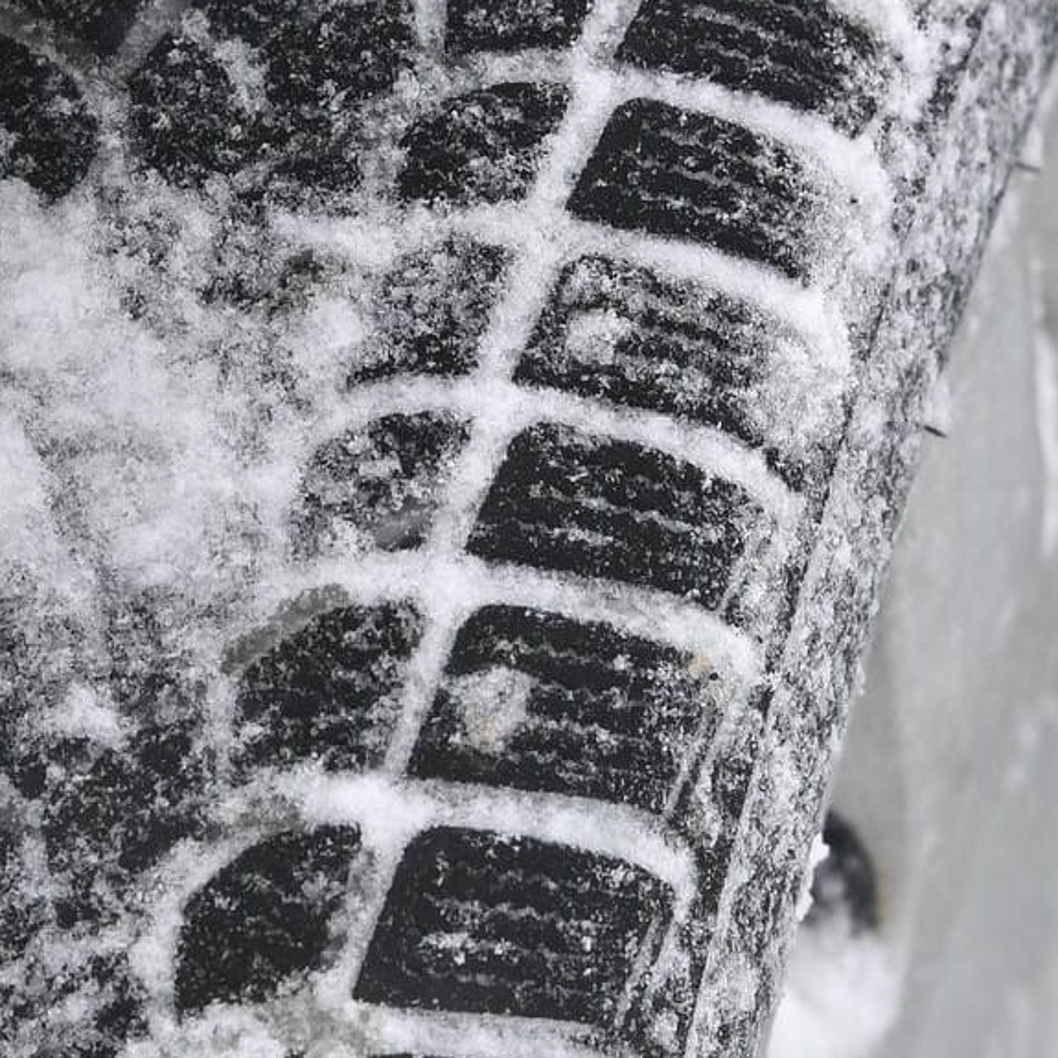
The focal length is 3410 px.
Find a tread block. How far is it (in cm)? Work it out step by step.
Location: (514, 930)
Edge pixels: (374, 930), (667, 926)
Size in pixels = sqrt((667 - 374)**2 + (930 - 926)**2) = 293 px
Physical size ~ 3.8 cm
Distance = focal length * physical size / size in pixels = 3410 * 3.8 / 293 = 44.2 cm
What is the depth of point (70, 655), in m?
0.444
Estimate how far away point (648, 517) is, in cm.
44.7
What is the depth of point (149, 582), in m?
0.445
